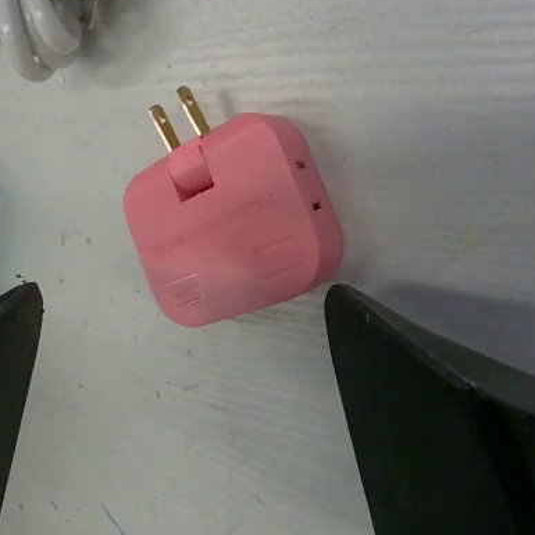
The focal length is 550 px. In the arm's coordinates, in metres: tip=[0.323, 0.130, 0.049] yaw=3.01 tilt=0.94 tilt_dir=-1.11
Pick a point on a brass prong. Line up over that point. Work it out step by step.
Brass prong: at (171, 141)
Going straight down, the gripper lands at: (225, 283)
Gap right in the picture ≈ -0.027 m
Gap up in the picture ≈ 0.043 m
Picture right, in the arm's axes = (cos(yaw), sin(yaw)) = (cos(3.01), sin(3.01)) = (-0.991, 0.131)
Picture up, in the arm's axes = (-sin(yaw), cos(yaw)) = (-0.131, -0.991)
Move = gap right × picture right + gap up × picture up = -0.027 × (-0.991, 0.131) + 0.043 × (-0.131, -0.991) = (0.021, -0.046) m
Goal = tip + move = (0.323, 0.130) + (0.021, -0.046) = (0.344, 0.084) m
Distance to move = √(0.021² + (-0.046)²) = 0.051 m
Already lined up (within 0.02 m)? 0.051 ≥ 0.02, so no
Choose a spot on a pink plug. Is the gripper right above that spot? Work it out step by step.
Pink plug: at (229, 217)
Going straight down, the gripper lands at: (225, 283)
Gap right in the picture ≈ 0.003 m
Gap up in the picture ≈ 0.021 m
Picture right, in the arm's axes = (cos(yaw), sin(yaw)) = (cos(3.01), sin(3.01)) = (-0.991, 0.131)
Picture up, in the arm's axes = (-sin(yaw), cos(yaw)) = (-0.131, -0.991)
Move = gap right × picture right + gap up × picture up = 0.003 × (-0.991, 0.131) + 0.021 × (-0.131, -0.991) = (-0.006, -0.020) m
Goal = tip + move = (0.323, 0.130) + (-0.006, -0.020) = (0.317, 0.110) m
Distance to move = √((-0.006)² + (-0.020)²) = 0.021 m
Lined up (within 0.02 m)? 0.021 ≥ 0.02, so no
